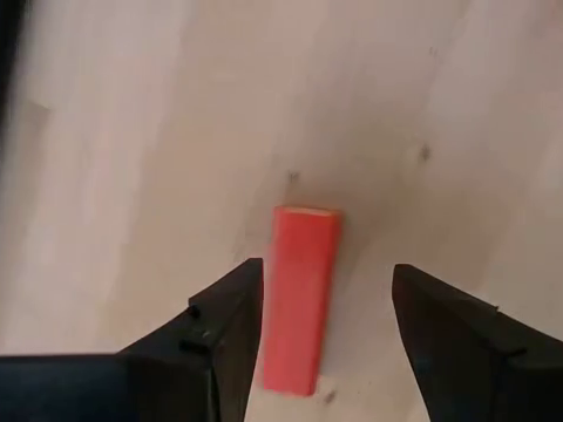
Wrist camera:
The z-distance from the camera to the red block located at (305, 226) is 129 mm.
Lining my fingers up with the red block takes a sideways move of 10 mm left.
